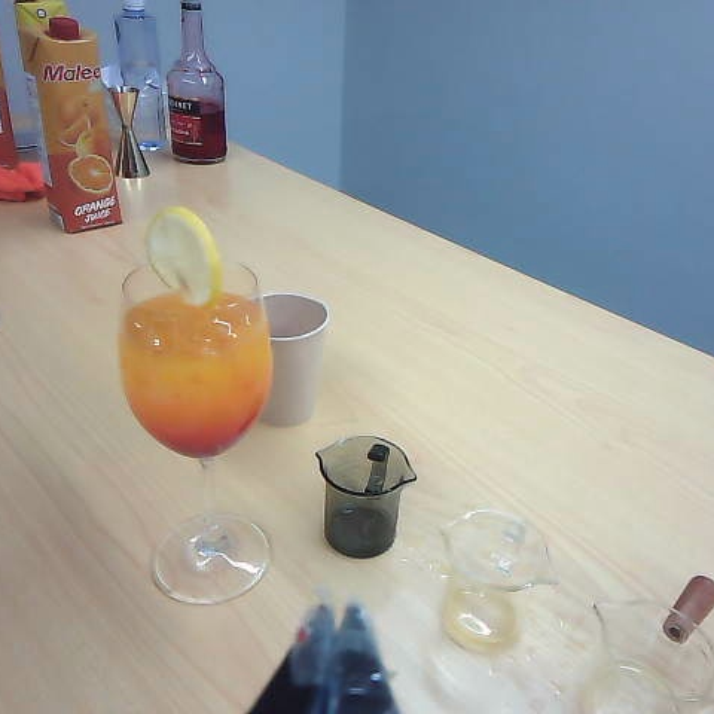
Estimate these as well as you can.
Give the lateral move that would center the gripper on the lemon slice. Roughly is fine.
left 11 cm
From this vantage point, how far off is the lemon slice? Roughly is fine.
35 cm
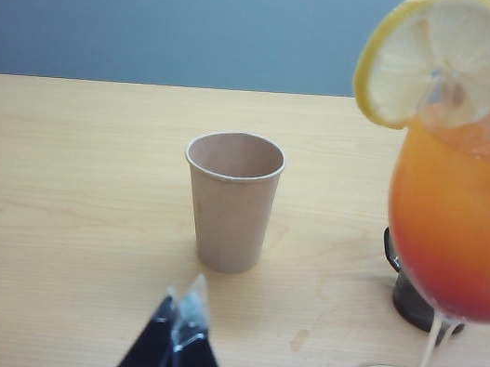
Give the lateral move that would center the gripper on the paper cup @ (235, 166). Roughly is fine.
right 2 cm
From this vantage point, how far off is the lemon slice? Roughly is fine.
15 cm
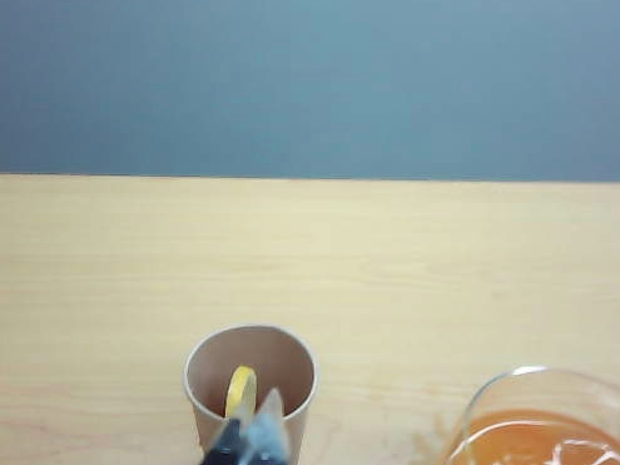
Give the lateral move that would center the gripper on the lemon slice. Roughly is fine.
left 2 cm
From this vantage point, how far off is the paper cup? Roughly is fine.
35 cm
